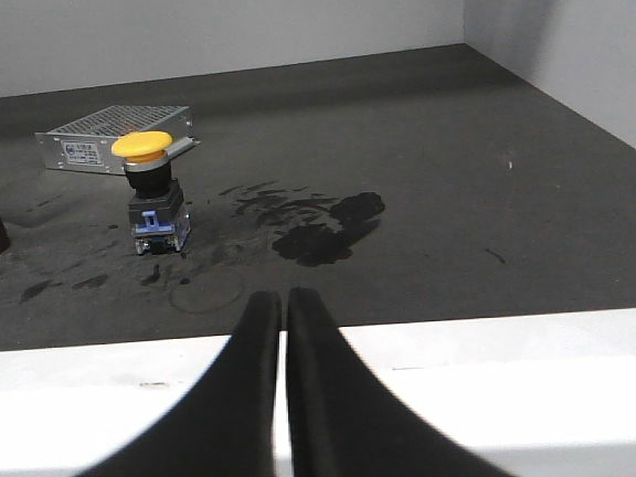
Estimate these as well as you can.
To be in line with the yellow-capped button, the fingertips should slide 8.3 centimetres to the left.
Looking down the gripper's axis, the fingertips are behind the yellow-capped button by 22.8 centimetres.
